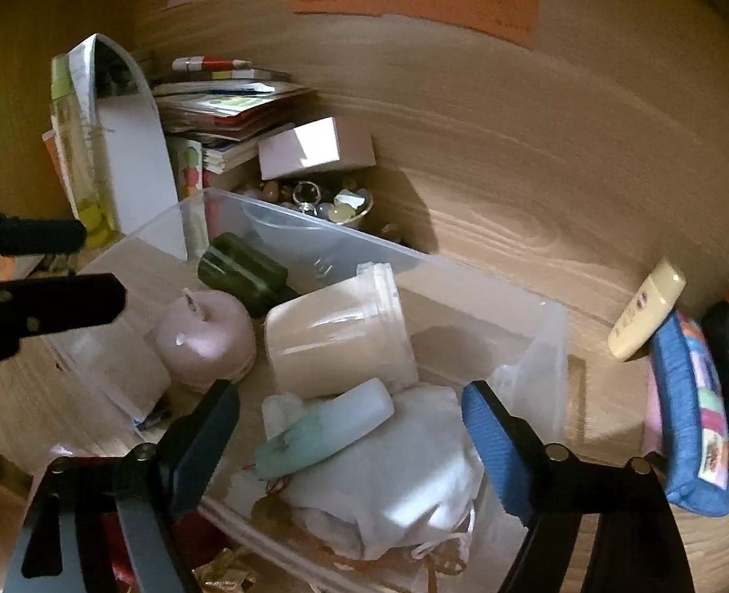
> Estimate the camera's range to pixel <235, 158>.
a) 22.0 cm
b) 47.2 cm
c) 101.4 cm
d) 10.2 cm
a
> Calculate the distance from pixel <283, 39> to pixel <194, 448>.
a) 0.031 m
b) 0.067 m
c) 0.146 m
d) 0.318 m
d
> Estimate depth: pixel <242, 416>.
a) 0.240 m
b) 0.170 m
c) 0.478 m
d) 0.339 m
b
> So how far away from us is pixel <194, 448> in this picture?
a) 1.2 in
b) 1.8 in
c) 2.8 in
c
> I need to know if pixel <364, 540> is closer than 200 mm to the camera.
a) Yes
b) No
a
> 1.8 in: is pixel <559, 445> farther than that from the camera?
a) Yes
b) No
a
